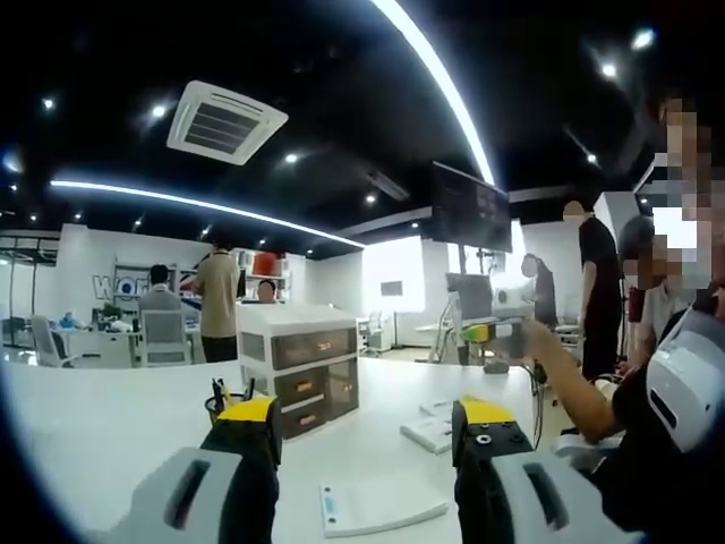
Between the pen cup at (x=222, y=402) and the monitor at (x=467, y=206), the one that comes first in depth is the pen cup.
Between the booklet at (x=431, y=431) and point (x=288, y=270), the one that comes first in depth is the booklet at (x=431, y=431).
Between point (x=262, y=177) and point (x=409, y=110), the one that comes first in depth is point (x=409, y=110).
Between point (x=385, y=418) and point (x=537, y=202), the one that comes first in depth is point (x=385, y=418).
The depth at point (x=504, y=179) is 3.03 m.
Point (x=255, y=192) is at a depth of 3.40 m.
